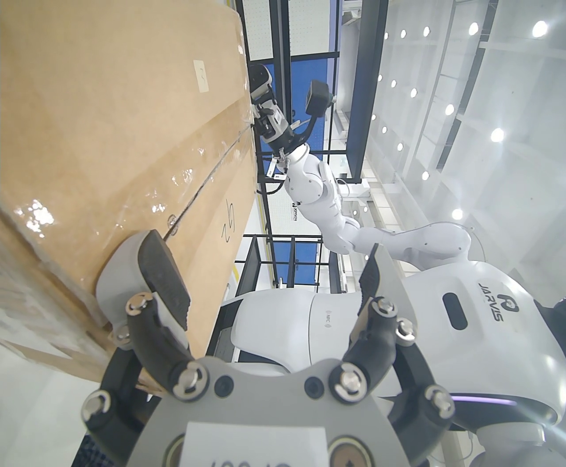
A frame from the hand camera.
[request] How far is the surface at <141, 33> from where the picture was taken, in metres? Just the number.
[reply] 0.088
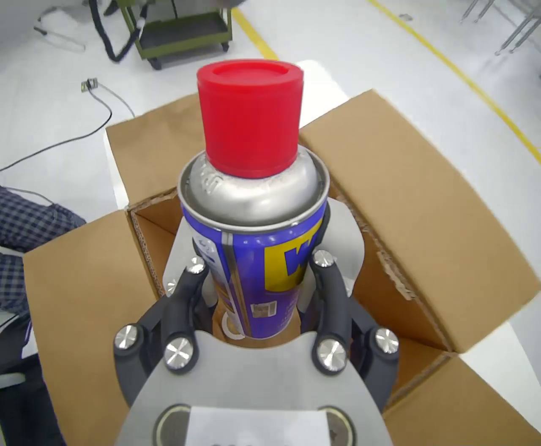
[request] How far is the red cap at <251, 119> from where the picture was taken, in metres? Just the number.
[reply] 0.058
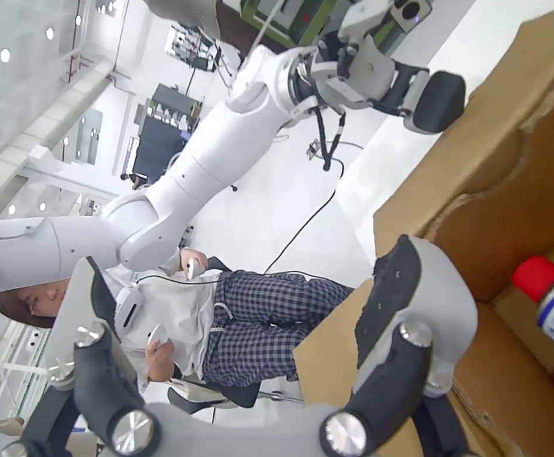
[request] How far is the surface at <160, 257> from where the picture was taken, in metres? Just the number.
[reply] 0.401
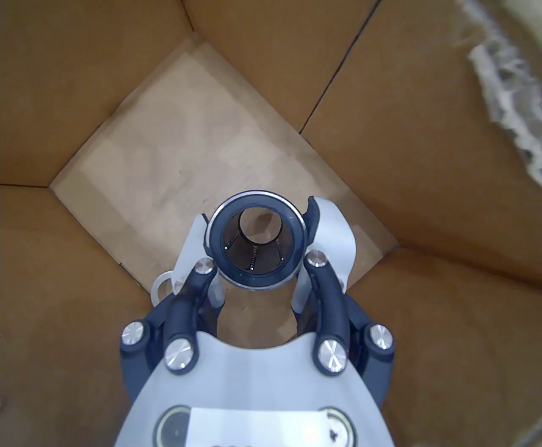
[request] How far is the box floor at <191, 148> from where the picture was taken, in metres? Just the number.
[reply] 0.193
